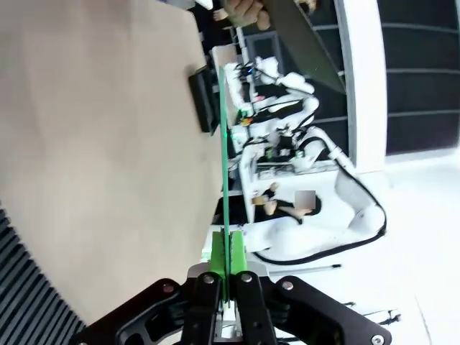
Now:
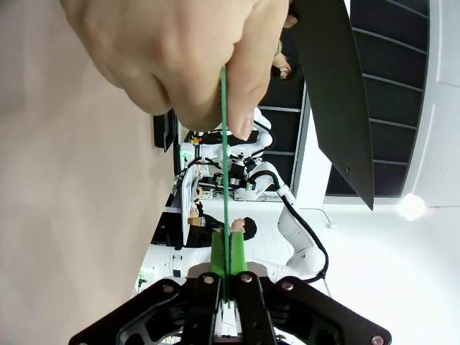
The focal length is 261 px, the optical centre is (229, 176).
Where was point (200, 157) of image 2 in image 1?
[252, 137]
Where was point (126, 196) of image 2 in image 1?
[181, 180]
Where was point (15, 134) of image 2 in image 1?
[71, 139]
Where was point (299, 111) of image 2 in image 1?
[343, 72]
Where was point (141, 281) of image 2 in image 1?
hidden
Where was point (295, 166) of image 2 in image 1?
[350, 130]
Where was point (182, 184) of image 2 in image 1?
[239, 167]
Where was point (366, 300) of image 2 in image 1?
[437, 258]
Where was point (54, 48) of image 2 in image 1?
[87, 67]
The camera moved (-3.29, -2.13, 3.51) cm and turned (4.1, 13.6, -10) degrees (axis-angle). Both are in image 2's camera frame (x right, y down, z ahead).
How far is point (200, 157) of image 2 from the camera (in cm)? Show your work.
Match in image 1: (252, 137)
Lens distortion: small
With the camera's turn undone = (252, 137) rotated by (-4.1, -13.6, 10) degrees = (195, 155)
Shift in x = 195 − 200 = -5 px, too small to triangulate
Depth ≈ 193.5 cm
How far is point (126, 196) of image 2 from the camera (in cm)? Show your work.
Match in image 1: (181, 180)
Lens distortion: too large to triangulate
Depth ≈ 46.8 cm
